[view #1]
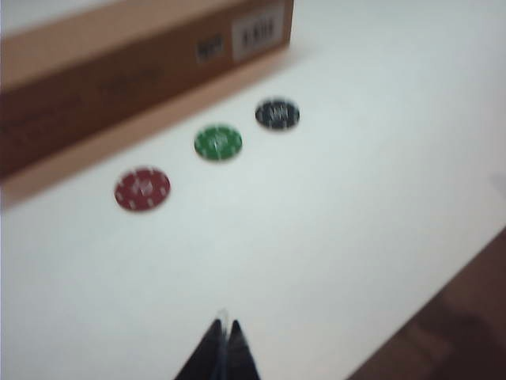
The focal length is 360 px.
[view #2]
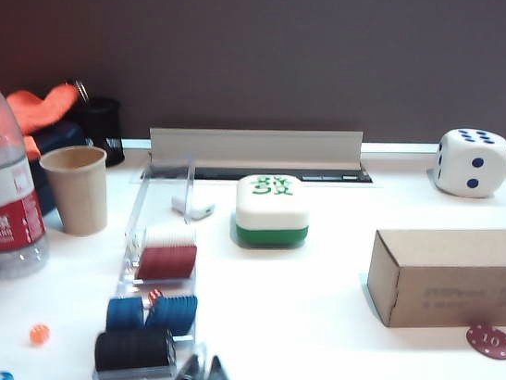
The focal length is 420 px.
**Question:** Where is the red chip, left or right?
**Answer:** Right

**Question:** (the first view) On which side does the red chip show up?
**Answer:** Left

